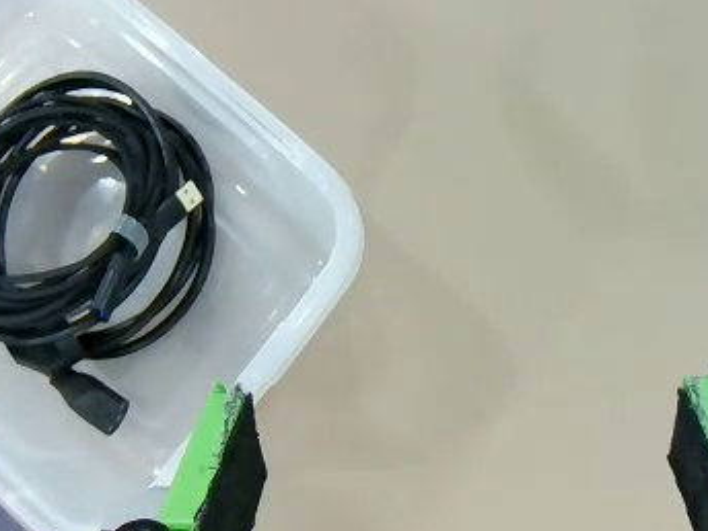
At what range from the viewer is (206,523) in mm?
113

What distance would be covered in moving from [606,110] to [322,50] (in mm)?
179

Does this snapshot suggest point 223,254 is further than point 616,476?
Yes

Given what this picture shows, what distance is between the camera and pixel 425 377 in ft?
1.330

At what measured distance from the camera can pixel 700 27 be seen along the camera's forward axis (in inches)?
16.98

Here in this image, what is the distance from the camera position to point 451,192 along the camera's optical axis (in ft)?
1.394

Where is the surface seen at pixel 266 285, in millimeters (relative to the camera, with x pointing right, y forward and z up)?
(-49, 418, -11)

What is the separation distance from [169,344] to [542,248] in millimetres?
218

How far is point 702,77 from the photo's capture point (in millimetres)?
425

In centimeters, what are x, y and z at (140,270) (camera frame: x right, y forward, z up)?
(-10.9, 37.2, -0.4)

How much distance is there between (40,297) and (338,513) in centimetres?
19.3

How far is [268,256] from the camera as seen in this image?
1.383 feet

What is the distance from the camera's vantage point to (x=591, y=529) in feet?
1.245

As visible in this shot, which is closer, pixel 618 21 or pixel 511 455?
pixel 511 455

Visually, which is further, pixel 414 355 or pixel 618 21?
pixel 618 21

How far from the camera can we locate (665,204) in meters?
0.411

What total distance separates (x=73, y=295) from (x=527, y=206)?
25.2 centimetres
